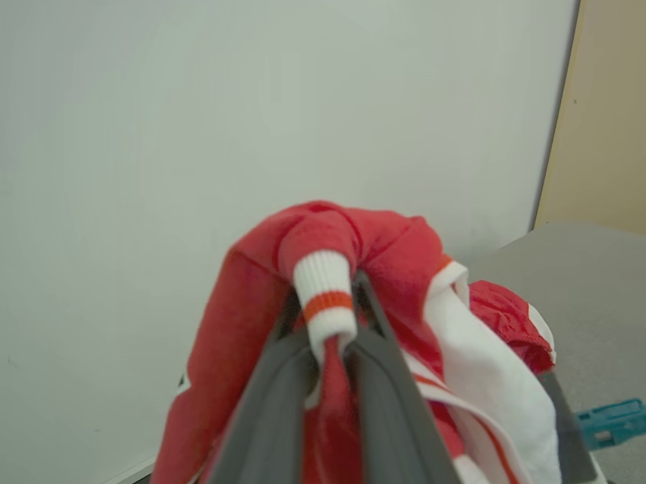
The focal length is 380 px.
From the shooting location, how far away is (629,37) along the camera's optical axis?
1243mm

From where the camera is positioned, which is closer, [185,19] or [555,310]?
[185,19]

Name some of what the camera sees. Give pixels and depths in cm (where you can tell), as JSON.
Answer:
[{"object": "clothing", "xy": [398, 258]}, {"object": "wall", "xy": [55, 147], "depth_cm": 49.8}]

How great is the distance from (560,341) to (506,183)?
892 mm

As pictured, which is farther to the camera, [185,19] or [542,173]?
[542,173]

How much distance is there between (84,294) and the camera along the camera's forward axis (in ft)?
1.83

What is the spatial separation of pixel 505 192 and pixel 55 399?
141.4 centimetres

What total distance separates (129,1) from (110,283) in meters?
0.40

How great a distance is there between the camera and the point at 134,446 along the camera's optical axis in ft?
2.19

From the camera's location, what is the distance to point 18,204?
484mm

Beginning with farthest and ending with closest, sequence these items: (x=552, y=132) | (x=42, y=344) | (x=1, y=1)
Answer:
(x=552, y=132), (x=42, y=344), (x=1, y=1)

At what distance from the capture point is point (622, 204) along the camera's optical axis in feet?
4.49

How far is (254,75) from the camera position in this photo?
0.66 m

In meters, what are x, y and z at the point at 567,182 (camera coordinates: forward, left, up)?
(1.483, -0.959, 0.235)

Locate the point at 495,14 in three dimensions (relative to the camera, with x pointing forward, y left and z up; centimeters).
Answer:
(107.8, -48.8, 64.6)

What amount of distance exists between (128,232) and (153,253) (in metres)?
0.05

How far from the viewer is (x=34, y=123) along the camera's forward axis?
47.8 centimetres

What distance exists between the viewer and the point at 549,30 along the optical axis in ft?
4.38
